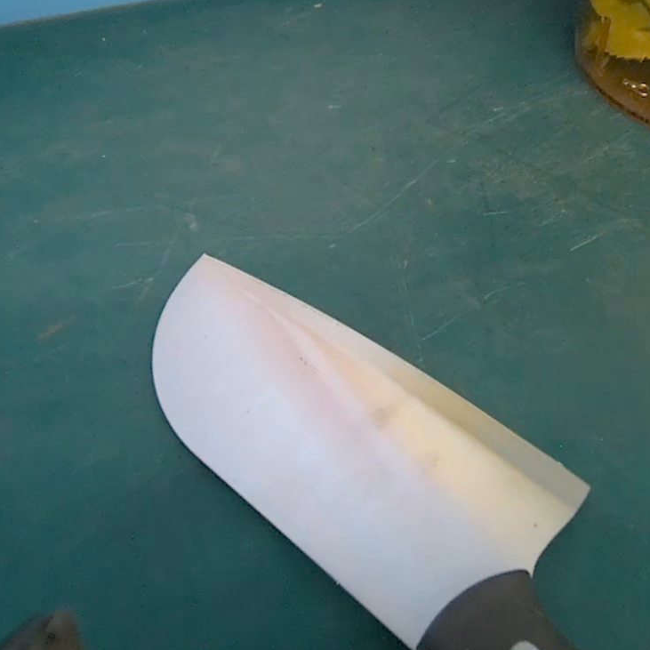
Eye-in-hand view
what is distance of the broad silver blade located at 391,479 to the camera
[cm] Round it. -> 16 cm
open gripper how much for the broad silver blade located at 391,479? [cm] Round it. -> 6 cm
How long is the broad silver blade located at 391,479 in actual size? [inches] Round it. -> 5 in
